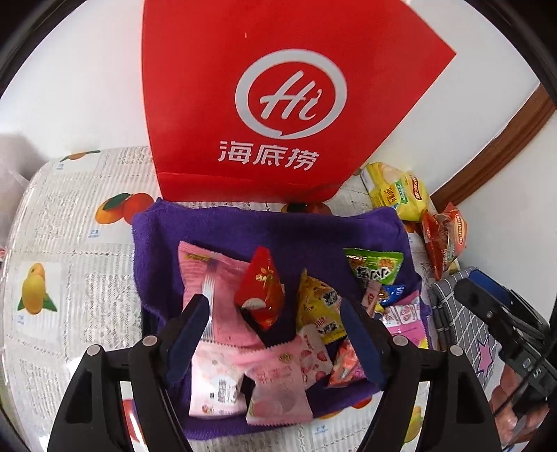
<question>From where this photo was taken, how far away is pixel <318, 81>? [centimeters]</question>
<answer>About 12.0 cm.</answer>
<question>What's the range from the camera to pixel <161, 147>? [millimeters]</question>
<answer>About 159 mm.</answer>
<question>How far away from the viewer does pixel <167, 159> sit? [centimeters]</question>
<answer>About 17.6 cm.</answer>
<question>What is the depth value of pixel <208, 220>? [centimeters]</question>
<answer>About 20.3 cm.</answer>
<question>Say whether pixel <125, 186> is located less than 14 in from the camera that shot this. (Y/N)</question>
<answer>Y.</answer>
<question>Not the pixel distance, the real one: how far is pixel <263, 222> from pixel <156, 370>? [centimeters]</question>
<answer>About 18.2 cm.</answer>
